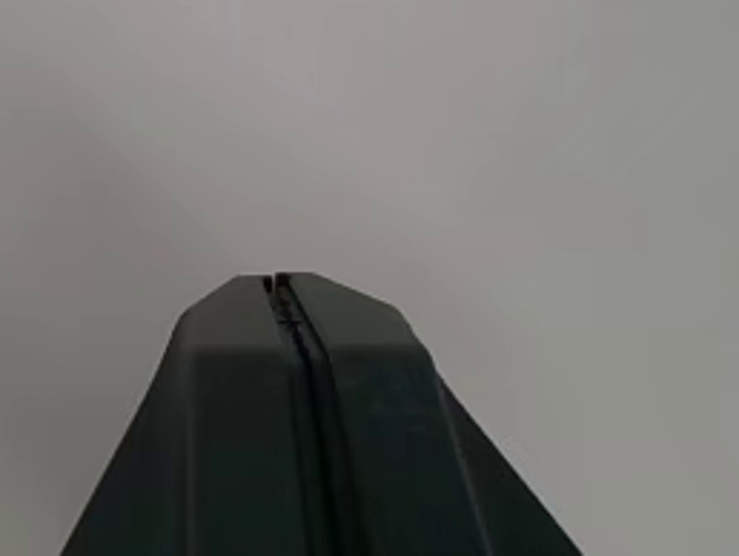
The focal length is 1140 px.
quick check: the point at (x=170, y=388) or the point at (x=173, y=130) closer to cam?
the point at (x=170, y=388)
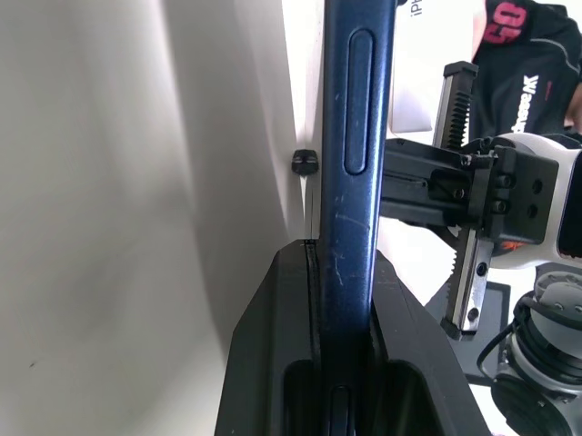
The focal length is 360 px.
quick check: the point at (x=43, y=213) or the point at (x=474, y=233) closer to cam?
the point at (x=43, y=213)
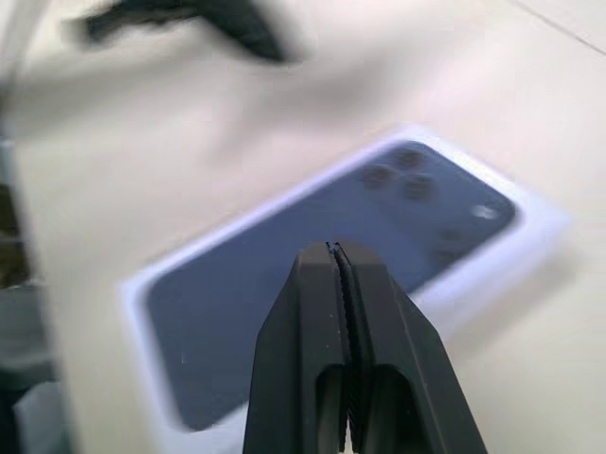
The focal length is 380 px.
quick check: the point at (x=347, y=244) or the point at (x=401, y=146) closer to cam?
the point at (x=347, y=244)
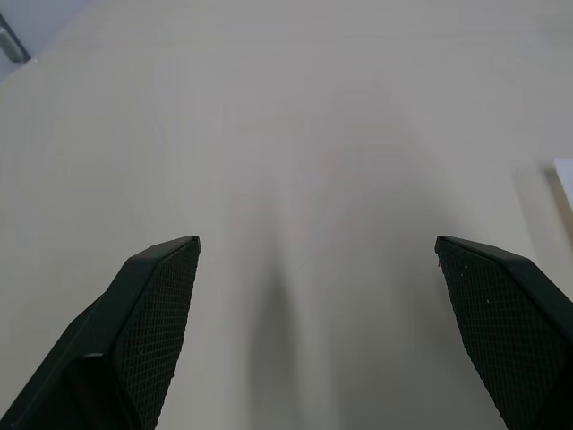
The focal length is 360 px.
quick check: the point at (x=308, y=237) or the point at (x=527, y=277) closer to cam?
the point at (x=527, y=277)
